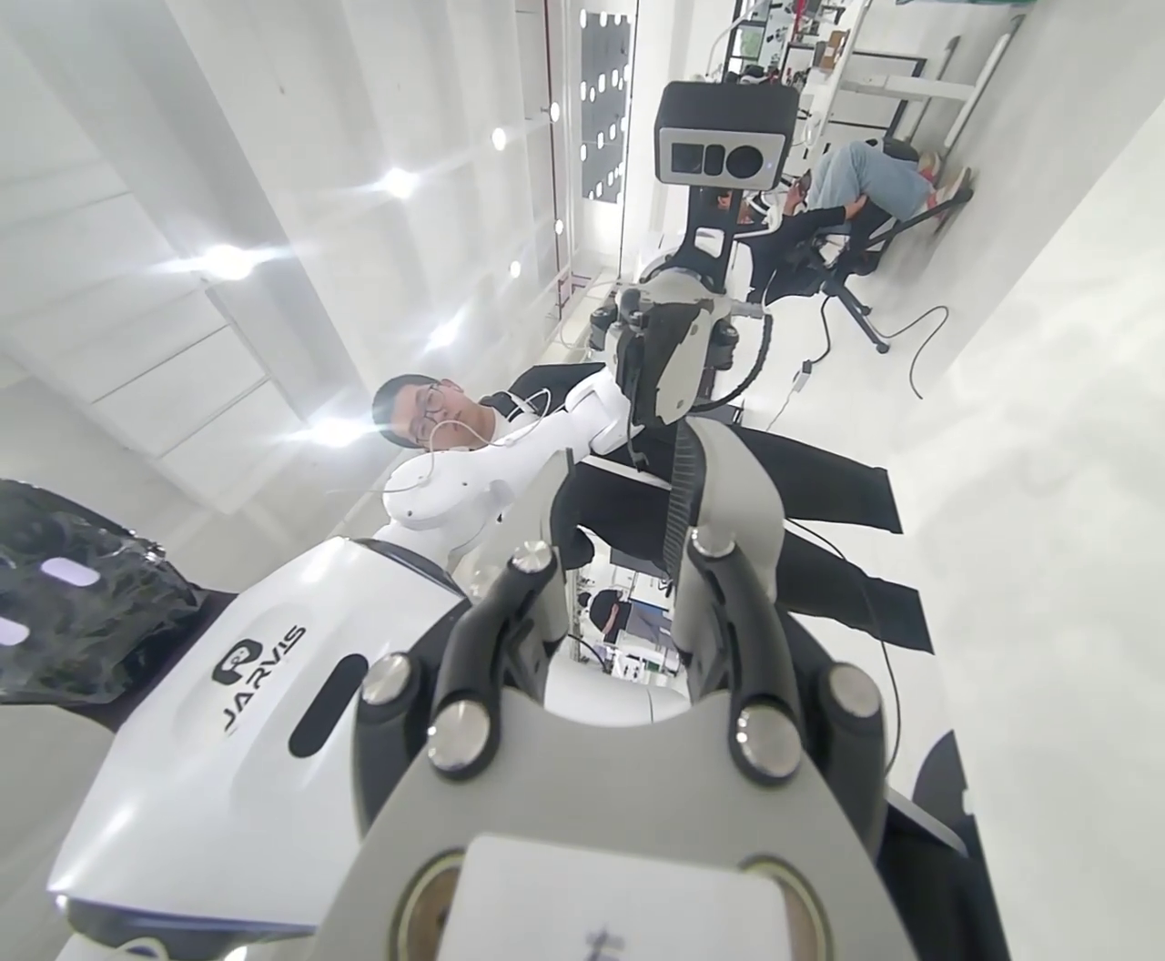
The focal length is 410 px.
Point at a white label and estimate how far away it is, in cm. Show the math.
Pixel: (528, 899)
Endpoints: (454, 898), (783, 898)
Span in the image = 783 - 454 = 329 px
Real span ≈ 3.6 cm
Distance from the camera = focal length × real span / span in the image = 410 × 3.6 / 329 = 4.5 cm
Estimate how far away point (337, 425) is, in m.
4.039
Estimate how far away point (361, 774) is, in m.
0.058
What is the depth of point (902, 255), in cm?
216.3
